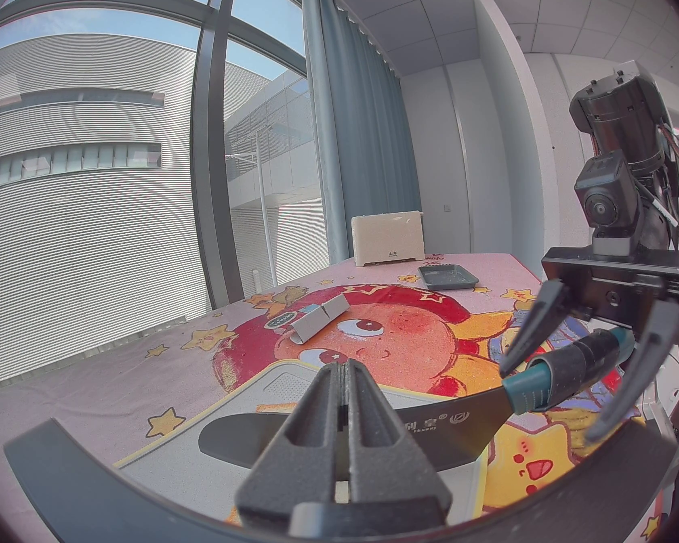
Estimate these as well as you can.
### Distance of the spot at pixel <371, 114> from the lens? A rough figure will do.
Around 55 in

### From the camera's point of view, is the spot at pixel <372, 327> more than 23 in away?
No

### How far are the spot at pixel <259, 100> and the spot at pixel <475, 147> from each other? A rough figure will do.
Around 94 in

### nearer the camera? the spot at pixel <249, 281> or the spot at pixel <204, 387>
The spot at pixel <204, 387>

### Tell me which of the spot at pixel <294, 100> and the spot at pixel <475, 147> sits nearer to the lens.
The spot at pixel <294, 100>

